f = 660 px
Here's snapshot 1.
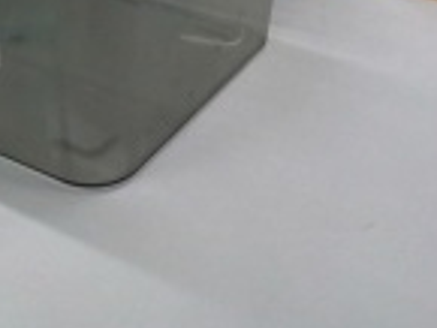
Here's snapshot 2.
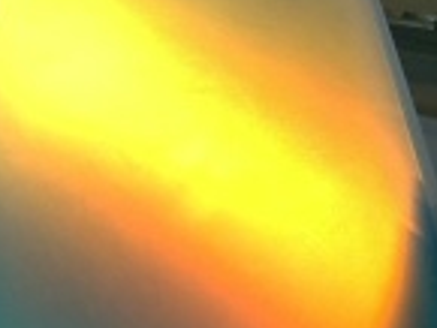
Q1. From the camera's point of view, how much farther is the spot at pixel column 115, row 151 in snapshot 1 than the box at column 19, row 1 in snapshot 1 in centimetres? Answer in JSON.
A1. {"value_cm": 3.5}

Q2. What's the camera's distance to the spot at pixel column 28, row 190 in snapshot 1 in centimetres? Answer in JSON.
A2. {"value_cm": 24.2}

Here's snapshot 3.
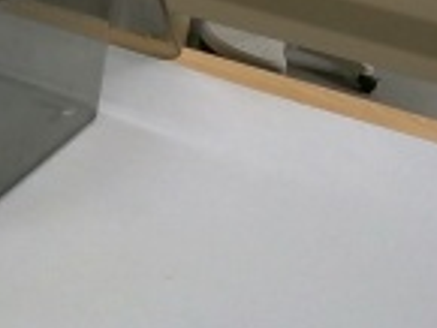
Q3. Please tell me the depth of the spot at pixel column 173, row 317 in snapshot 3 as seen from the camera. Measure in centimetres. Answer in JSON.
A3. {"value_cm": 25.2}

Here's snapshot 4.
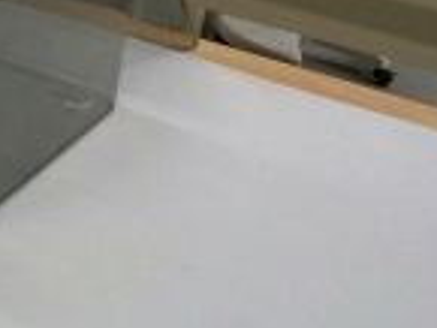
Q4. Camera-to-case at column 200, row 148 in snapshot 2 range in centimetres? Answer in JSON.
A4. {"value_cm": 9.9}

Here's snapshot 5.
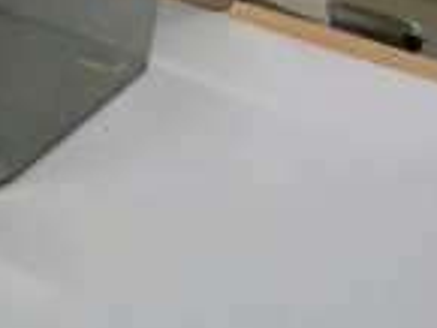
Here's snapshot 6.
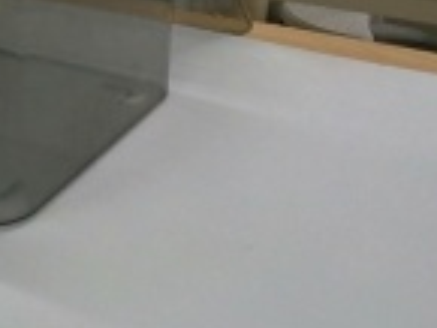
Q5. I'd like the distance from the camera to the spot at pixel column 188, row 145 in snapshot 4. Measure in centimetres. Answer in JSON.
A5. {"value_cm": 36.1}

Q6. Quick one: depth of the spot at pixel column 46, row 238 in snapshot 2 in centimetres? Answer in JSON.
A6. {"value_cm": 8.9}

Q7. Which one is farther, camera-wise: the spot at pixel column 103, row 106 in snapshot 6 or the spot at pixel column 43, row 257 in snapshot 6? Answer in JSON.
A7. {"value": "spot at pixel column 103, row 106 in snapshot 6"}

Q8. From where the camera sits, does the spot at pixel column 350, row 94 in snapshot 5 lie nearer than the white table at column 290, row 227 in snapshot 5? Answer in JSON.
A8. {"value": false}

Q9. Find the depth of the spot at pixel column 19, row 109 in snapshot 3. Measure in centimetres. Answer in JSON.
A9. {"value_cm": 27.9}

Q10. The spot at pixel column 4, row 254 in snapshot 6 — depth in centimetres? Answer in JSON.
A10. {"value_cm": 24.8}

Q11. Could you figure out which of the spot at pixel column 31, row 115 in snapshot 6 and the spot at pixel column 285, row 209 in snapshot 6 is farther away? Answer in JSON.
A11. {"value": "spot at pixel column 285, row 209 in snapshot 6"}

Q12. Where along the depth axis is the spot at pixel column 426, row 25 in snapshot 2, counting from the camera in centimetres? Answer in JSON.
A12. {"value_cm": 31.5}

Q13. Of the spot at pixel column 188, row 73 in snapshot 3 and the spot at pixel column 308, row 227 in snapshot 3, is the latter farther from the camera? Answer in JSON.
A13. {"value": false}

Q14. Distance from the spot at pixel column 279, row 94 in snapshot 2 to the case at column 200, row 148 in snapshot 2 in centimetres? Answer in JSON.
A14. {"value_cm": 1.9}

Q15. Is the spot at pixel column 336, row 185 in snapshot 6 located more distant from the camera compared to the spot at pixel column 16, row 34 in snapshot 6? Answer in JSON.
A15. {"value": true}

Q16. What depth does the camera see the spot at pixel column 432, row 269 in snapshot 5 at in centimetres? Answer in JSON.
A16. {"value_cm": 27.4}

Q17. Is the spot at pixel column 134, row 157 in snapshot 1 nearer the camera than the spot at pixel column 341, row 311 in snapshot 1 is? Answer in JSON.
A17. {"value": false}

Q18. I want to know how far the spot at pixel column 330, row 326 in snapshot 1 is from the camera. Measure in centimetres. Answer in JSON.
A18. {"value_cm": 20.6}

